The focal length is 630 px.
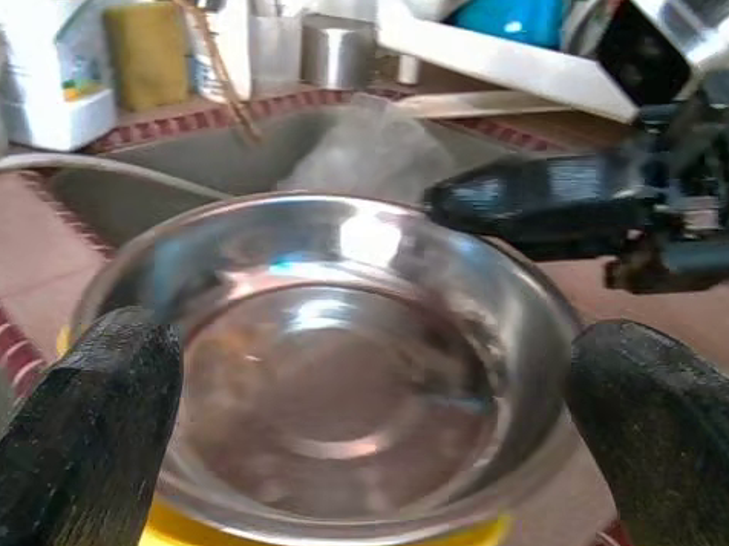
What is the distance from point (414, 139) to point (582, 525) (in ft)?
1.373

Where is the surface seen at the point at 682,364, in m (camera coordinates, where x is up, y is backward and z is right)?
(-0.012, -0.083, 0.042)

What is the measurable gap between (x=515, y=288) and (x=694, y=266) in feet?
0.203

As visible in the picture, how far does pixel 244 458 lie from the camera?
18.0 centimetres

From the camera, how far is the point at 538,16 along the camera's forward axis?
2.170 ft

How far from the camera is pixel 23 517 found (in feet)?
0.177

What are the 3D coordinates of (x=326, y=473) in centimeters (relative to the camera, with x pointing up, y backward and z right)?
(-5.9, -17.8, -1.1)

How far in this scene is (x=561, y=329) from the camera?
7.28 inches

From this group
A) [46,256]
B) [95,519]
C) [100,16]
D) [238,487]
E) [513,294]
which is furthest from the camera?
[100,16]

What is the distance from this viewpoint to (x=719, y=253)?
209 mm

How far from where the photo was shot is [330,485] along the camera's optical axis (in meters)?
0.174

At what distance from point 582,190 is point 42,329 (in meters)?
0.263

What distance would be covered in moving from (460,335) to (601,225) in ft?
0.197

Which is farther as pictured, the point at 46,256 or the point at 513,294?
the point at 46,256

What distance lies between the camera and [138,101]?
23.21 inches

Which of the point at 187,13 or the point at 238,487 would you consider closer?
the point at 238,487

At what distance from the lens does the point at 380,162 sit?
63.0cm

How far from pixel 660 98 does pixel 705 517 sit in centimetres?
21.1

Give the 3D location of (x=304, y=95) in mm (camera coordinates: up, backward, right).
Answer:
(197, -694, -68)

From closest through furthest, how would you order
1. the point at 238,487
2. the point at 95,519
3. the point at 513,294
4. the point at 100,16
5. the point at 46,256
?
the point at 95,519
the point at 238,487
the point at 513,294
the point at 46,256
the point at 100,16

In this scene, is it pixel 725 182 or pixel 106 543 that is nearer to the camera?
pixel 106 543

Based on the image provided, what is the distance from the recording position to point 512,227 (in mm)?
216

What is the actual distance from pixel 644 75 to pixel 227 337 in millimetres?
187
